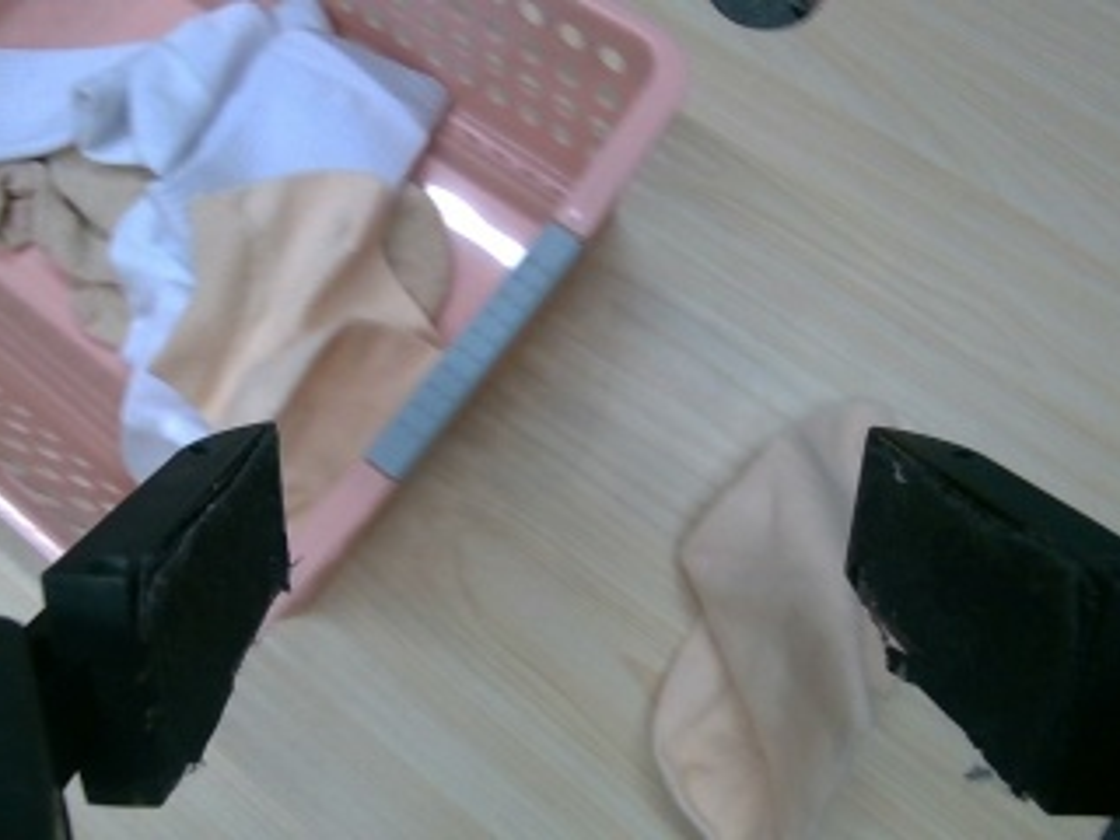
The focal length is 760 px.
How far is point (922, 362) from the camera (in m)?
0.27
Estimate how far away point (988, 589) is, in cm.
7.1
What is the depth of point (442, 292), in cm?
27.8
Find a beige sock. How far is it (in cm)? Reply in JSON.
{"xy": [302, 348], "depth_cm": 22.4}
